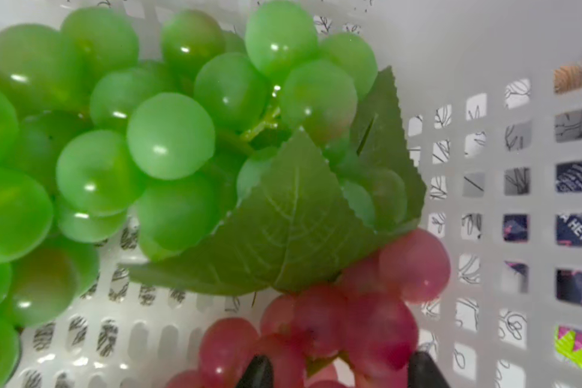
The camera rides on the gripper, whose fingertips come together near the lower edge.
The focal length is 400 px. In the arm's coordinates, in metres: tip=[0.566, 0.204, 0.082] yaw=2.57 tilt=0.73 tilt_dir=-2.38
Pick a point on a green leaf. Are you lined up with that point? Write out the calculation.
Green leaf: at (291, 234)
Where the gripper would land, going straight down: (332, 370)
Error right in the picture ≈ -0.012 m
Error up in the picture ≈ 0.030 m
Picture right, in the arm's axes = (cos(yaw), sin(yaw)) = (cos(2.57), sin(2.57)) = (-0.841, 0.541)
Picture up, in the arm's axes = (-sin(yaw), cos(yaw)) = (-0.541, -0.841)
Move = error right × picture right + error up × picture up = -0.012 × (-0.841, 0.541) + 0.030 × (-0.541, -0.841) = (-0.006, -0.032) m
Target = tip + move = (0.566, 0.204) + (-0.006, -0.032) = (0.560, 0.172) m
Distance to move = √((-0.006)² + (-0.032)²) = 0.033 m
Lined up (within 0.02 m)? 0.033 ≥ 0.02, so no
